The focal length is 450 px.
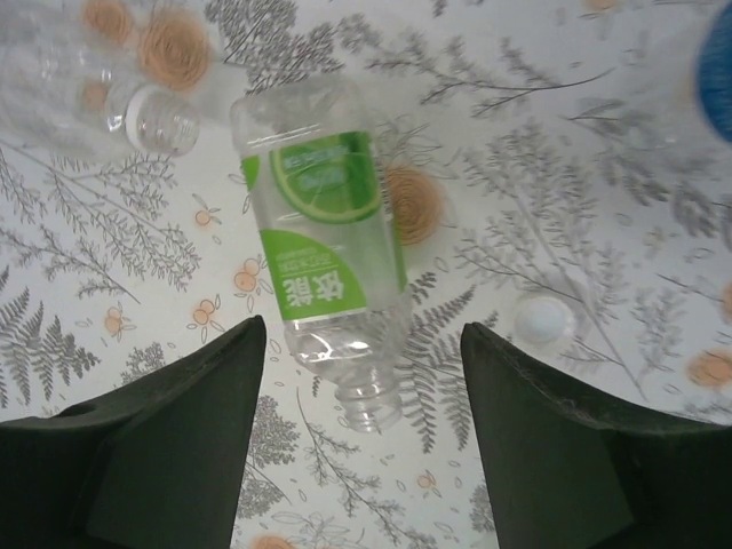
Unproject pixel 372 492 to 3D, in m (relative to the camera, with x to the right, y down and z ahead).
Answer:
(0.002, 0.132, 0.270)

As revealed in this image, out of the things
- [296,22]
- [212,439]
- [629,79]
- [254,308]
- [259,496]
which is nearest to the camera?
[212,439]

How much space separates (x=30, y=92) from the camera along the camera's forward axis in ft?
0.842

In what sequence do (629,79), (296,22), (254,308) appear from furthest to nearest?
(254,308) → (296,22) → (629,79)

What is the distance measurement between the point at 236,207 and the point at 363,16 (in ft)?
0.386

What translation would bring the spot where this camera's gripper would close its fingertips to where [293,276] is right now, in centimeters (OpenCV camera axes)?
(-3.0, -1.8, 4.2)

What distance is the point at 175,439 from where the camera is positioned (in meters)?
0.081

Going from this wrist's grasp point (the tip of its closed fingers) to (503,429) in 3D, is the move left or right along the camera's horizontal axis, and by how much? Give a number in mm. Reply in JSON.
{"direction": "right", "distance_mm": 33}

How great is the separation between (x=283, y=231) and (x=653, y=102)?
0.583 feet

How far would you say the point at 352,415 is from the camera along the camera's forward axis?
258mm

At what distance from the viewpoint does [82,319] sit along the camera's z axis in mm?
281

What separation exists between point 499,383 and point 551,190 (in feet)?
0.468

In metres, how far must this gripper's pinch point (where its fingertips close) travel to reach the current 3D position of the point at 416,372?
0.110

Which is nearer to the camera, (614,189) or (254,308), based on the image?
(614,189)

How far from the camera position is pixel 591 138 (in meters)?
0.211

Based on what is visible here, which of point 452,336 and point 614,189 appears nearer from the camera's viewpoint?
point 614,189

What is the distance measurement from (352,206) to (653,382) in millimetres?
180

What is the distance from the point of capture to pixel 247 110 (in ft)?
0.627

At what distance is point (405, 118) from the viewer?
224 mm

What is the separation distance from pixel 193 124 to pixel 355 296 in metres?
0.122

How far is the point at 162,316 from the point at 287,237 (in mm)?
129

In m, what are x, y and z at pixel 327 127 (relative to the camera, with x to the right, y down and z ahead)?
(-0.016, -0.058, 0.178)

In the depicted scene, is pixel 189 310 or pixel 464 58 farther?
pixel 189 310

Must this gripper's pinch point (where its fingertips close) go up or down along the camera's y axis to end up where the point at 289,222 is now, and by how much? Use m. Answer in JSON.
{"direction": "up", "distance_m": 0.040}

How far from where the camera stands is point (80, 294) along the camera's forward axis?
0.912 feet

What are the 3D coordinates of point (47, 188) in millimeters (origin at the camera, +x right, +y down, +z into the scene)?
(-192, -51, 267)

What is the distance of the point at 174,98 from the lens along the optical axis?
0.213m
